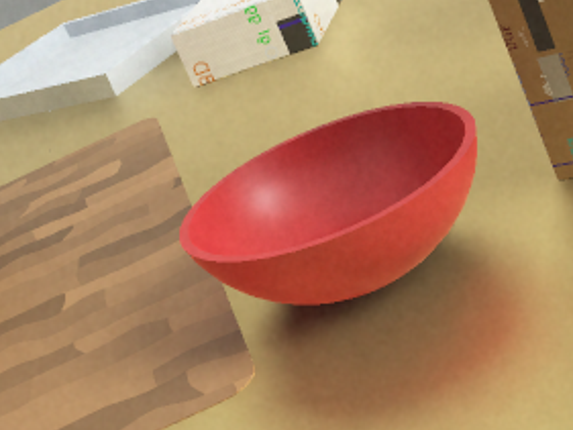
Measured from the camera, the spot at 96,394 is 0.36 metres away.
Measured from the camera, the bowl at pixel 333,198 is 0.40 metres away.
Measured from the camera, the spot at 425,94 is 0.48 metres away.
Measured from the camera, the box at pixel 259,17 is 0.61 metres away.
